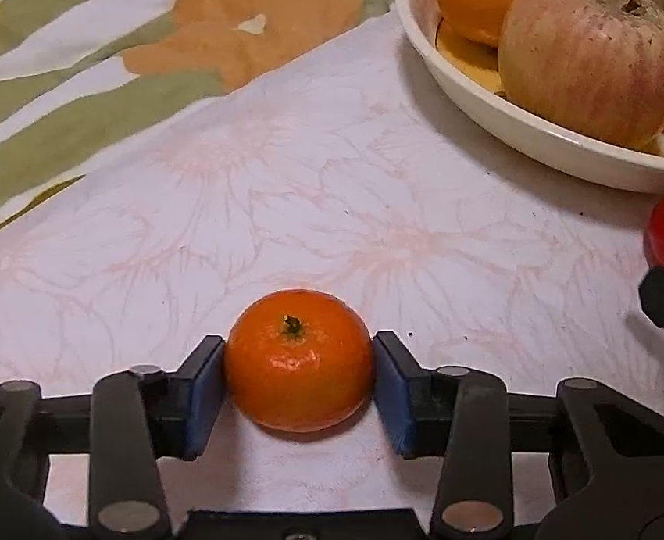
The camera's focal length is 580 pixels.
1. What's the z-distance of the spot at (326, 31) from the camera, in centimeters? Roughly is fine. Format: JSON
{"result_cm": 59}
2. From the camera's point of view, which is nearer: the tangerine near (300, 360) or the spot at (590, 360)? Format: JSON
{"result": "tangerine near (300, 360)"}
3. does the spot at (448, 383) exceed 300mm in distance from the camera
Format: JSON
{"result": false}
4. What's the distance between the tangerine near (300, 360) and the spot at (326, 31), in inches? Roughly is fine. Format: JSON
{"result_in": 21}
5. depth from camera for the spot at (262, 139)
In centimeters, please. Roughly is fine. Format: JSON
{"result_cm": 23}
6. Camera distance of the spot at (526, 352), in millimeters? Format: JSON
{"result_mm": 170}
